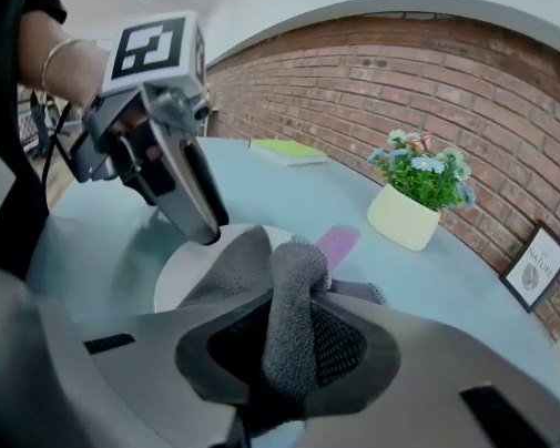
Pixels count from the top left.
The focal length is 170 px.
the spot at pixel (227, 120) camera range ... 167.3 cm
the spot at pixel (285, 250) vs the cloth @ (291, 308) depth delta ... 3.0 cm
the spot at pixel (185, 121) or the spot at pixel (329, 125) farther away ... the spot at pixel (329, 125)
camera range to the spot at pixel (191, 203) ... 11.5 cm
